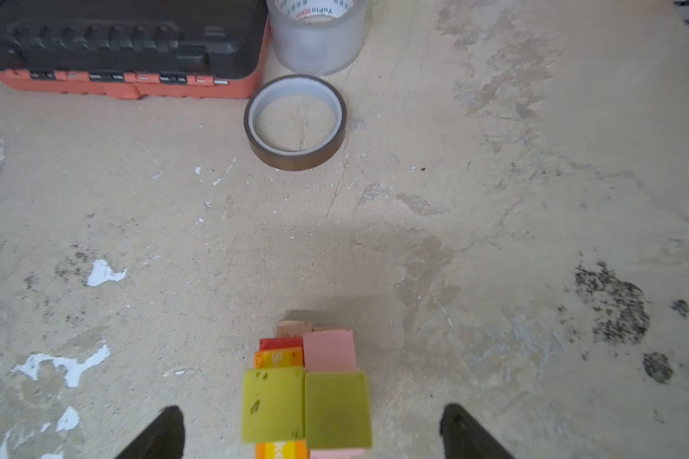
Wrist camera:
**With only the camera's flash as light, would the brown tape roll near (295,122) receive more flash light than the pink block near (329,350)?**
No.

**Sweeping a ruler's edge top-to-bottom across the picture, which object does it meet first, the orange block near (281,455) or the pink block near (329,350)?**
The pink block.

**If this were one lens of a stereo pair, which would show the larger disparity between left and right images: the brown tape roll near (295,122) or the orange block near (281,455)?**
The orange block.

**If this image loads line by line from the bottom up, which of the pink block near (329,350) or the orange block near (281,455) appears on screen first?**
The orange block.

